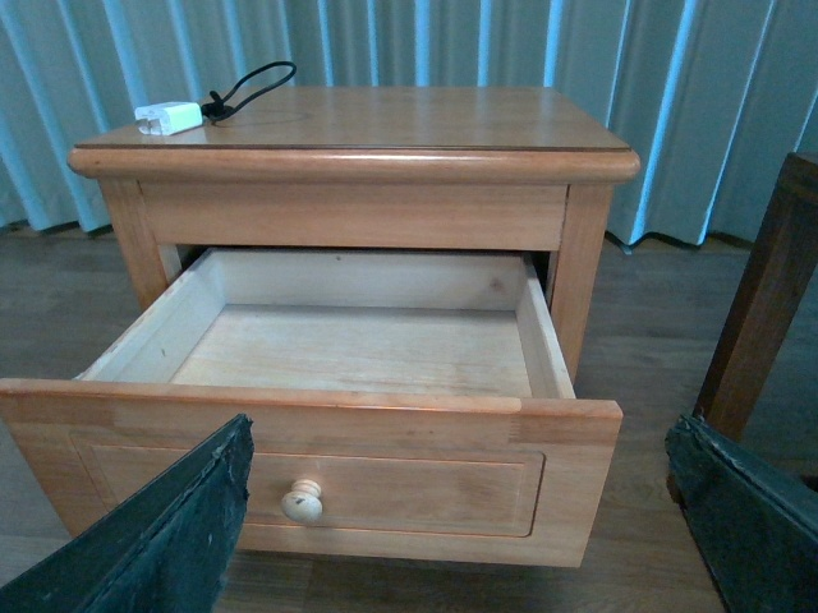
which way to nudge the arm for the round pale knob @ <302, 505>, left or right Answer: The round pale knob @ <302, 505> is positioned to the gripper's left.
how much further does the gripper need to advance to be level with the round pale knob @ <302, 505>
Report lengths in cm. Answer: Projected onto the approach axis, the distance from the fingertips to the round pale knob @ <302, 505> comes to 13.0 cm.
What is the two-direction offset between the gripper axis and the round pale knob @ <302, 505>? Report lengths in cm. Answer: In the gripper frame, pointing the fingers straight at the round pale knob @ <302, 505> calls for a shift of 7.3 cm left and 18.3 cm down.
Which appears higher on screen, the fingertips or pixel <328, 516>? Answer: In the photo, the fingertips appear higher than pixel <328, 516>.
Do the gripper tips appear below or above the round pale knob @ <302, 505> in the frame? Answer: In the frame, the gripper tips are above the round pale knob @ <302, 505>.
